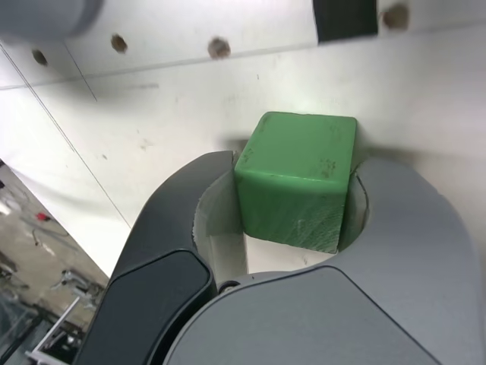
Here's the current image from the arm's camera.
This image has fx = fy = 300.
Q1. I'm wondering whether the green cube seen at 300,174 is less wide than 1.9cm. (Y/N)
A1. N

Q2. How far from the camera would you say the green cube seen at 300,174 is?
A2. It's roughly 10.0cm from the lens.

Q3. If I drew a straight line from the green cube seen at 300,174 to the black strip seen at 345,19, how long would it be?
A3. roughly 5.5cm

